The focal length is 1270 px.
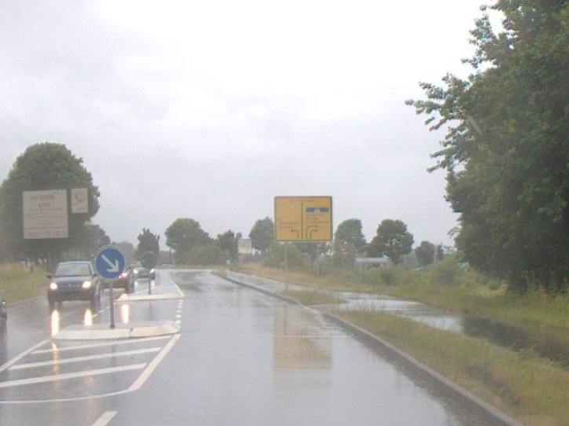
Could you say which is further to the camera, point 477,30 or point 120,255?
point 477,30

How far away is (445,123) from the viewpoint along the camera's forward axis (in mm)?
36965

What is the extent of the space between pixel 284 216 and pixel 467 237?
2411 centimetres

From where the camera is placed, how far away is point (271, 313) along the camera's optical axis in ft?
259

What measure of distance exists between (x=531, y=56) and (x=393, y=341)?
1480cm

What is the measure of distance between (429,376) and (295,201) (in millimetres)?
63001

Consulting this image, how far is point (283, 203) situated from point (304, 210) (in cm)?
133

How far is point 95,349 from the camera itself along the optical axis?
80.6 ft

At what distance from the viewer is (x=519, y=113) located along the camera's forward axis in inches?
1354

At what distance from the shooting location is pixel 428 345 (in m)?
18.4

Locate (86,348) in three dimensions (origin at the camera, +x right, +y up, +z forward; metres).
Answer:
(-3.78, -2.49, 24.48)

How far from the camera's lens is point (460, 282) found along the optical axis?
44289mm

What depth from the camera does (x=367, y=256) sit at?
258ft

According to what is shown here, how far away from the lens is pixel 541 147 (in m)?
32.6

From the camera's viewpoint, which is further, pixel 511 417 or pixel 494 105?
pixel 494 105

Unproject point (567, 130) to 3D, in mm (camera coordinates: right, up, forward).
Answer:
(7200, 2023, 32189)

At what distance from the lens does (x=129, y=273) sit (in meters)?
24.8

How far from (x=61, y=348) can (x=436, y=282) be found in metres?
24.6

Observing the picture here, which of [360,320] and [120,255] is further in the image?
[360,320]

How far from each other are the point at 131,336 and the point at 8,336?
3.14 m

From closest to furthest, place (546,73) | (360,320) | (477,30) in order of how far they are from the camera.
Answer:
1. (360,320)
2. (546,73)
3. (477,30)

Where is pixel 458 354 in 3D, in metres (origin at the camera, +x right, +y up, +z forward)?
(2.42, -1.88, 17.55)

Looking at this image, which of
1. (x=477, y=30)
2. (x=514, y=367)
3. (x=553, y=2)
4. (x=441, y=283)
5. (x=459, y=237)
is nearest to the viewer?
(x=514, y=367)
